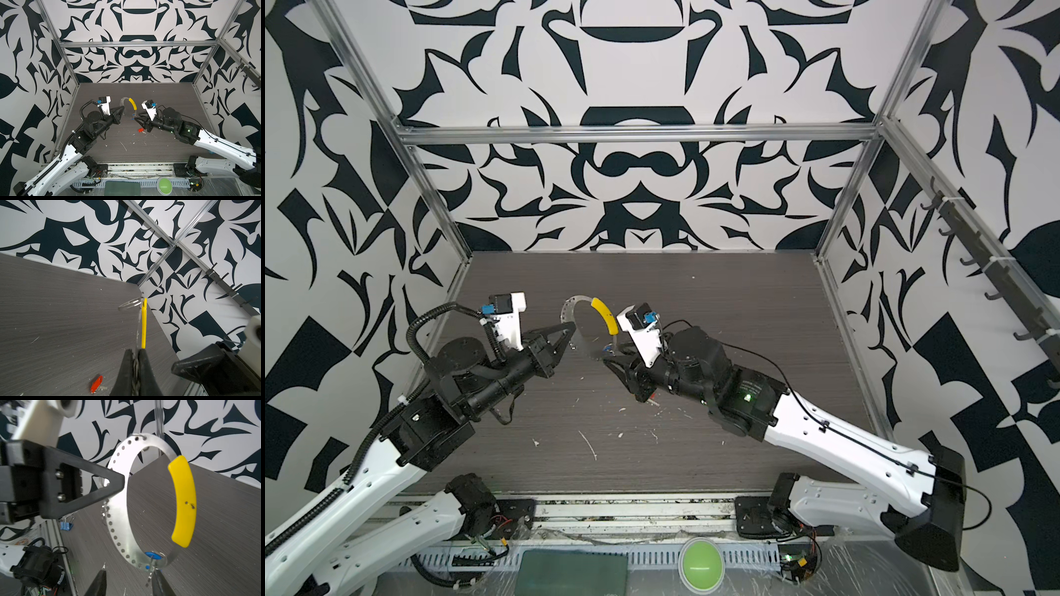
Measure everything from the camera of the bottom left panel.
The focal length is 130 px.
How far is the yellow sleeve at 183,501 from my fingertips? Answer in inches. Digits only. 3.1
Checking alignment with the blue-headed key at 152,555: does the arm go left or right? right
